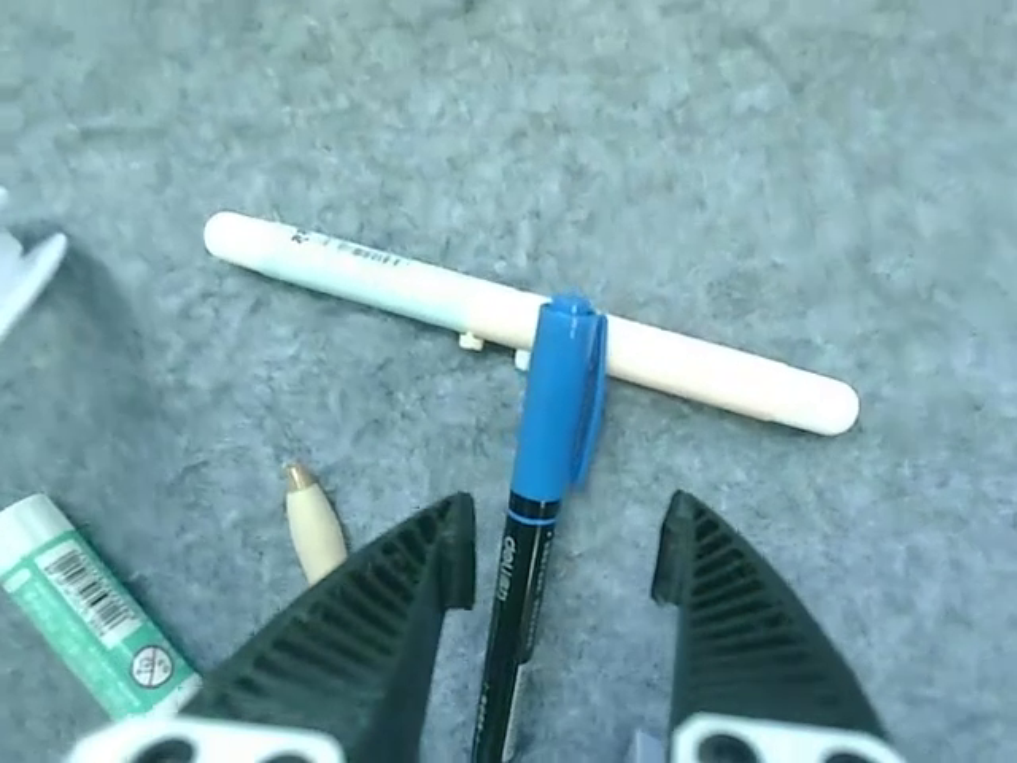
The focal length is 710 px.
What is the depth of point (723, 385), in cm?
14.3
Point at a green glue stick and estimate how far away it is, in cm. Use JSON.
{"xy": [80, 611], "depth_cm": 17.0}
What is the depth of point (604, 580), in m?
0.16
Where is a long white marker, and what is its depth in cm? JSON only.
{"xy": [383, 286], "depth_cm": 15.3}
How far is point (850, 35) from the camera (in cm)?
13.8
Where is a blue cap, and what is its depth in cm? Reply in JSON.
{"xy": [560, 399], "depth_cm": 13.8}
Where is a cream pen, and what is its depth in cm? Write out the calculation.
Position in the image: (313, 526)
Edge pixels: (290, 526), (336, 515)
Span in the image = √((336 − 290)² + (526 − 515)²) = 47 px
Real span ≈ 1.0 cm
Depth = focal length × real span / span in the image = 710 × 1.0 / 47 = 15.1 cm
